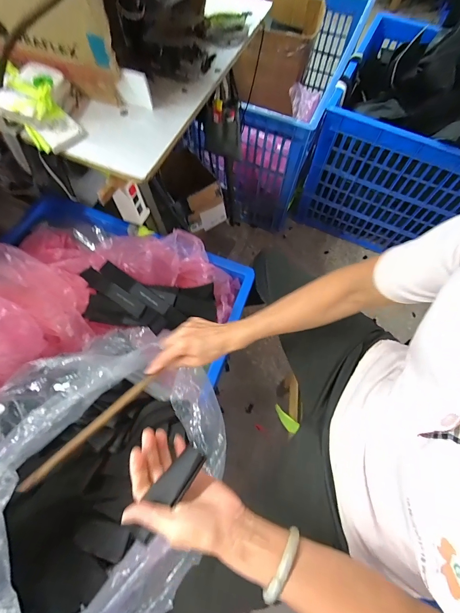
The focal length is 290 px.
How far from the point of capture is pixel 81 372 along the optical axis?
0.546 metres

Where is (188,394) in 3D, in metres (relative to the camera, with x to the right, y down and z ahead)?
(-0.074, 0.158, 0.518)

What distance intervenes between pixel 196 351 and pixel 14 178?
78.2 centimetres

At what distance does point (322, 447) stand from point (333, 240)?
99.0 cm

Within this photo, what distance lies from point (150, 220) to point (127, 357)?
352 mm

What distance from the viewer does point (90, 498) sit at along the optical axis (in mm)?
482

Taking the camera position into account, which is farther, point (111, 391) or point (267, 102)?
point (267, 102)

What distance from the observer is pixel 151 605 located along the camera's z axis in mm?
379

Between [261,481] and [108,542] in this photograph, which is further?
[261,481]

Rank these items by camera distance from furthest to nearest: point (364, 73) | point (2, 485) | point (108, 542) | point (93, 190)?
1. point (364, 73)
2. point (93, 190)
3. point (108, 542)
4. point (2, 485)

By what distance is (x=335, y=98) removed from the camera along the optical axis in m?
0.908

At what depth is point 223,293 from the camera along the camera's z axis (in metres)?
0.693

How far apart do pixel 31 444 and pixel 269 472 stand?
0.696 m

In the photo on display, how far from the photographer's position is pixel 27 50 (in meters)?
0.480

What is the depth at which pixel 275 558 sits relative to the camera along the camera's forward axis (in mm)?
301

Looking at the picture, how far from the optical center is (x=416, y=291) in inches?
12.40

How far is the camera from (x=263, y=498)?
85.8 centimetres

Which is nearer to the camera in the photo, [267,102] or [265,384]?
[265,384]

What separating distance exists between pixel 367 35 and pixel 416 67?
0.829 ft

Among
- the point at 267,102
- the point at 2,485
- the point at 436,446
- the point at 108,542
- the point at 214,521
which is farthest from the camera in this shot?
the point at 267,102

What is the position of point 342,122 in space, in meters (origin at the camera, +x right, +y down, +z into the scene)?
(0.338, -0.552, 0.866)

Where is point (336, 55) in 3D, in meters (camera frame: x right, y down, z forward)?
(0.491, -1.161, 1.337)

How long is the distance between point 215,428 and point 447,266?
1.361 feet
